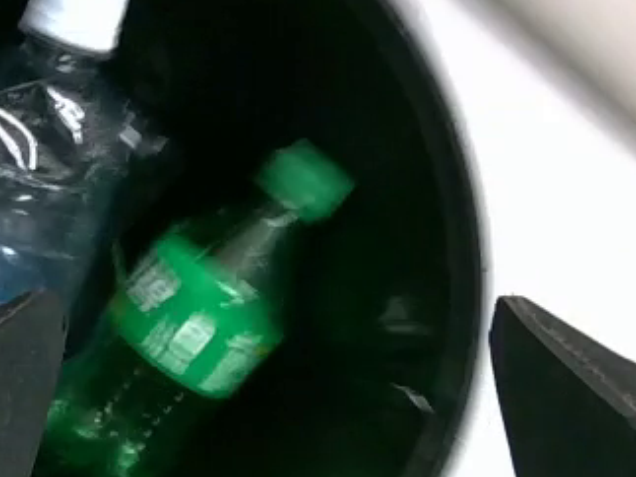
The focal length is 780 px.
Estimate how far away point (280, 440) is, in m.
0.31
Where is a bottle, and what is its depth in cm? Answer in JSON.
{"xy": [193, 320], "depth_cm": 29.6}
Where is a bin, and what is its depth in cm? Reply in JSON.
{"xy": [264, 40], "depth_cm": 29.6}
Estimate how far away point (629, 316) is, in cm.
79.0
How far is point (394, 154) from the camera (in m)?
0.29
